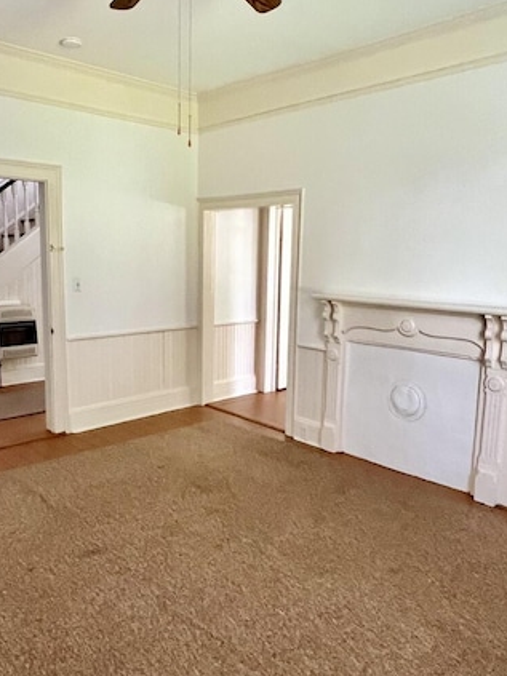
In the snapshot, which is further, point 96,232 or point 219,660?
point 96,232

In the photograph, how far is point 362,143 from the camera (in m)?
4.01

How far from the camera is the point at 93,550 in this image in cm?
273

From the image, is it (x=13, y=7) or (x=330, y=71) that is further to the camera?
(x=330, y=71)

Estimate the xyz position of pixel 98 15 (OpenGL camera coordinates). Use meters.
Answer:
(-0.97, 1.98, -3.28)

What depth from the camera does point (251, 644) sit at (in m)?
2.14

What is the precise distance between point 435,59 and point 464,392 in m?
2.15

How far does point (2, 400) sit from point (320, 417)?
332 cm

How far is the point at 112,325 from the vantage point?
4.75 m

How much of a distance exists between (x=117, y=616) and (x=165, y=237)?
354cm

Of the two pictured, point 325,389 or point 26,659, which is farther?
point 325,389

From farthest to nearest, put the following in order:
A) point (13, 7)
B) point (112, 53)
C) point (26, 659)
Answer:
1. point (112, 53)
2. point (13, 7)
3. point (26, 659)

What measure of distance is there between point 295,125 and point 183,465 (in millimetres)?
2808

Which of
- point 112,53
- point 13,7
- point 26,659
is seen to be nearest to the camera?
point 26,659

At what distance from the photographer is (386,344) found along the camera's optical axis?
13.1 ft

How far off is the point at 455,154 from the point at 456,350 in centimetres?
126

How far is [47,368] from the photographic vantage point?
443 cm

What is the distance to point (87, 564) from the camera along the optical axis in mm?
2597

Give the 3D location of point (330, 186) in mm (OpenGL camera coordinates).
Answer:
(557, 1158, -4216)

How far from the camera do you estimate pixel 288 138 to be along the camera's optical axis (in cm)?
444

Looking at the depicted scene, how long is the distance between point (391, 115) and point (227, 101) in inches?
64.0

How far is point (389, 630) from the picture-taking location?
227cm

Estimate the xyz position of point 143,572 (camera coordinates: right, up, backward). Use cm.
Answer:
(-55, -114, -256)
